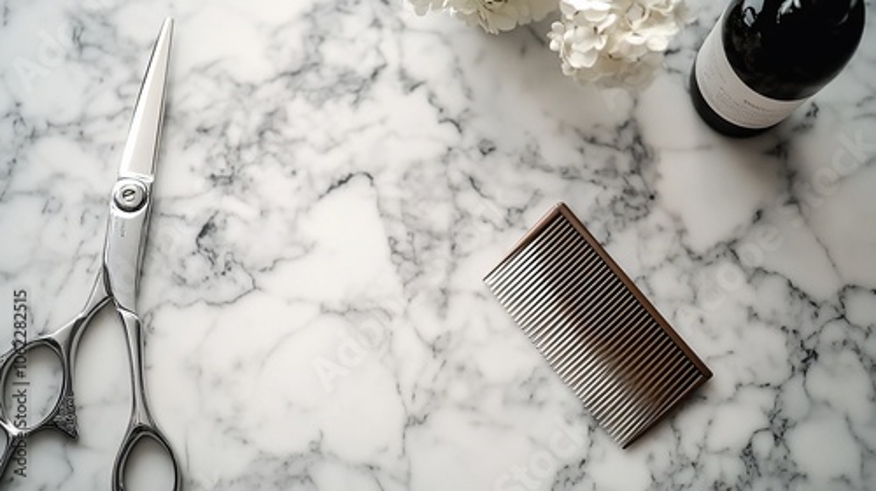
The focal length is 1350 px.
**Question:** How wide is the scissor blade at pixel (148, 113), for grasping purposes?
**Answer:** 12 mm

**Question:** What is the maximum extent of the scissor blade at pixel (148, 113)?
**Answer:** 66 mm

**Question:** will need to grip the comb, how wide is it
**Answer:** 47 mm

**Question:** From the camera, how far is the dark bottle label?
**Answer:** 516 mm

